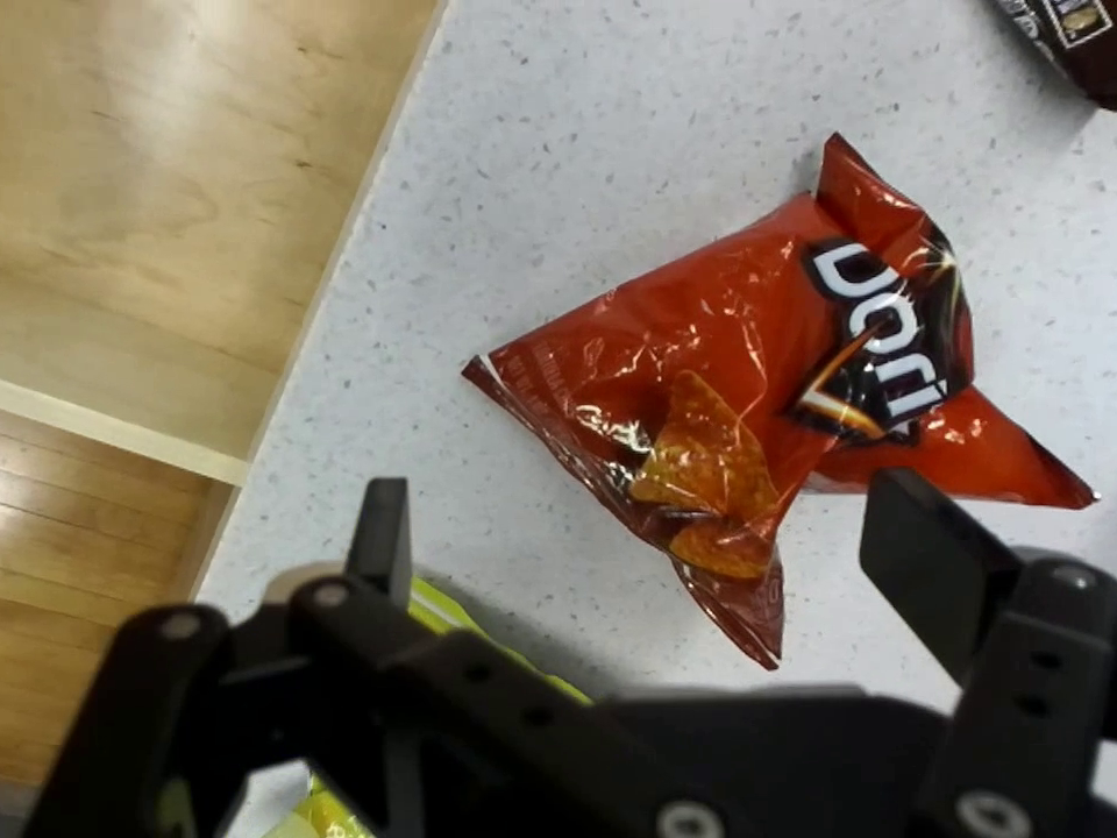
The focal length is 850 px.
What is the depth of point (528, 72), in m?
0.232
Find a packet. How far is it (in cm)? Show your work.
Pixel: (767, 364)
Endpoints: (626, 525), (968, 314)
Size in the image = sqrt((968 - 626)^2 + (525 - 314)^2) = 402 px
Real size ≈ 10.1 cm
Depth = focal length * real size / size in the image = 850 * 10.1 / 402 = 21.4 cm
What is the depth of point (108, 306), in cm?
39.2
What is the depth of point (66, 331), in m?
0.361
